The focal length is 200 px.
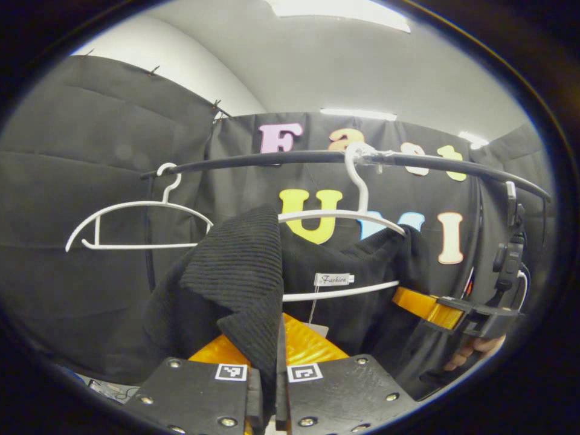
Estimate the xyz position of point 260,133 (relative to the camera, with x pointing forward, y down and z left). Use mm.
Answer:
(1168, -641, 181)

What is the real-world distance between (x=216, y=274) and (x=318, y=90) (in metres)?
3.023

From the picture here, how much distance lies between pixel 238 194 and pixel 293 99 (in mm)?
2440

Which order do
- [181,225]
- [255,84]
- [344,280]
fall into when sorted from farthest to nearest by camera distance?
[255,84] → [181,225] → [344,280]

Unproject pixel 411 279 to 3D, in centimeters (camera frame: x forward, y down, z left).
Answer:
(20.8, 9.0, -16.5)

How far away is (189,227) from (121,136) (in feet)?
2.375

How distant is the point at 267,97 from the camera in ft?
8.137

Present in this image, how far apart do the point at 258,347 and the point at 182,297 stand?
9.1 centimetres

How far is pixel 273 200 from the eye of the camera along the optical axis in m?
1.049

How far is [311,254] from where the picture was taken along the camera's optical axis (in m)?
0.217

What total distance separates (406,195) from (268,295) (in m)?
0.975

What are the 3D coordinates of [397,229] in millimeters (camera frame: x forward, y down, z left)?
(241, 18, -151)

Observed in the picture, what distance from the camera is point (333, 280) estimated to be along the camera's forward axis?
216 mm

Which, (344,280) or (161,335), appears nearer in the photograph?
(161,335)

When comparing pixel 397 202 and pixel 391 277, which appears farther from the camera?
pixel 397 202

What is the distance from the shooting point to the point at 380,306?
0.224m

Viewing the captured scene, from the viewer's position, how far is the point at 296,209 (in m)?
0.999

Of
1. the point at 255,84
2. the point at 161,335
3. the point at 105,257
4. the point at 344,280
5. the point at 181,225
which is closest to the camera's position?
the point at 161,335

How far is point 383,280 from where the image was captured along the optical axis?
0.770 feet

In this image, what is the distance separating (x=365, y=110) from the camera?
7.807 ft

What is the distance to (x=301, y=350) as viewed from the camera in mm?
81

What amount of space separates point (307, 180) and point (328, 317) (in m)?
0.918

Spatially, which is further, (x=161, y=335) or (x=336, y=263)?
(x=336, y=263)
